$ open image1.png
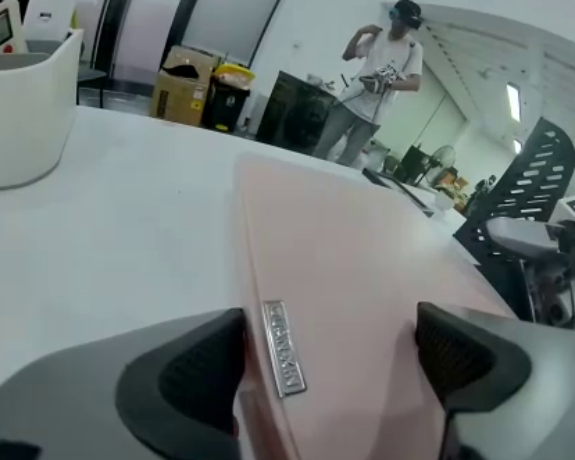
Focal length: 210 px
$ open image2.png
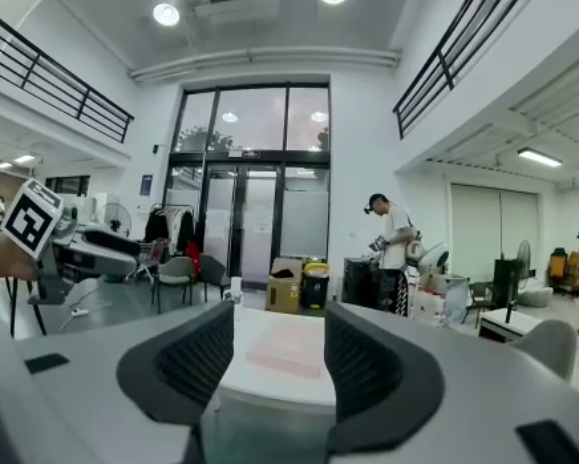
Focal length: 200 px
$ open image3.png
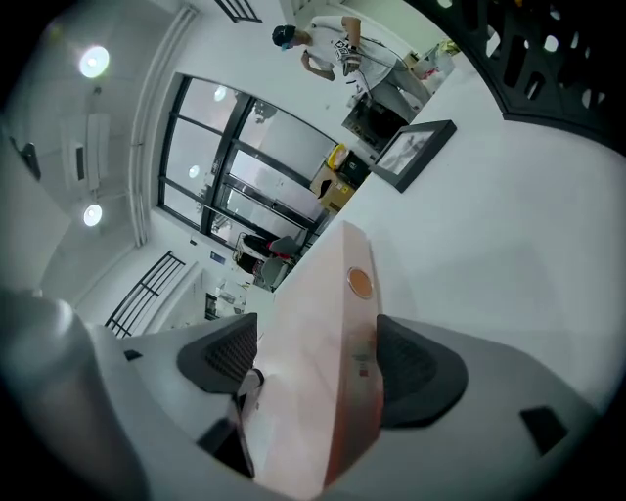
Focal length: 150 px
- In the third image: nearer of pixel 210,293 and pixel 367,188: Pixel 367,188.
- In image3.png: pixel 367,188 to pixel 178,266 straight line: 5.40 meters.
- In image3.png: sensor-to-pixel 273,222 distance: 3.34 meters.
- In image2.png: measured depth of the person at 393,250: 1.98 meters.
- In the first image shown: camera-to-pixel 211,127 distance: 2.13 meters.
